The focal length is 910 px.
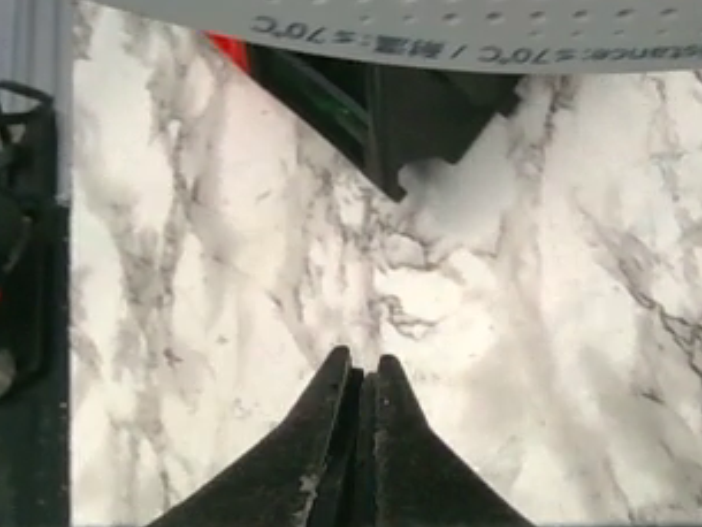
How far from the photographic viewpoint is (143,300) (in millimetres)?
470

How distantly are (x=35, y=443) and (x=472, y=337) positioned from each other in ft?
0.878

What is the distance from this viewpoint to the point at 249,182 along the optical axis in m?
0.448

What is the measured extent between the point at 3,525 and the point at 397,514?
448mm

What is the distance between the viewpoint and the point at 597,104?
333mm

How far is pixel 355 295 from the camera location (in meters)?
0.376

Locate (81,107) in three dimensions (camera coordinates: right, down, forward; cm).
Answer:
(-17.1, -10.0, 58.5)

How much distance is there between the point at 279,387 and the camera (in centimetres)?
38.5

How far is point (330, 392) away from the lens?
0.399ft

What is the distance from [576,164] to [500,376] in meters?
0.083

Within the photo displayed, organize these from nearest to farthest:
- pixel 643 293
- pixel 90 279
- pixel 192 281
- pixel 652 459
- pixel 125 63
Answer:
pixel 652 459
pixel 643 293
pixel 192 281
pixel 90 279
pixel 125 63

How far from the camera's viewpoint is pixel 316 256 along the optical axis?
39.9 centimetres

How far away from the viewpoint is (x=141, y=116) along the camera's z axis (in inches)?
21.07

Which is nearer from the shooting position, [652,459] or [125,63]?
[652,459]

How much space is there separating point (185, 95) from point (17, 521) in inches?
9.55

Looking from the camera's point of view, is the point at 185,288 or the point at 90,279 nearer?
the point at 185,288

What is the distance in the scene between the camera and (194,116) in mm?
500

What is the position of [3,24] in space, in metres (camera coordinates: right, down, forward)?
(-0.268, -0.185, 0.709)

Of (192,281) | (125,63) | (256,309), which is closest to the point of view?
(256,309)

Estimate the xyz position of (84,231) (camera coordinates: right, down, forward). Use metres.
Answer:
(-0.153, -0.019, 0.529)

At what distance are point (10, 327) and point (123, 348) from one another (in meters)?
0.100

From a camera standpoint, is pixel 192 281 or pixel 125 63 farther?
pixel 125 63

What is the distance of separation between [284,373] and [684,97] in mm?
195
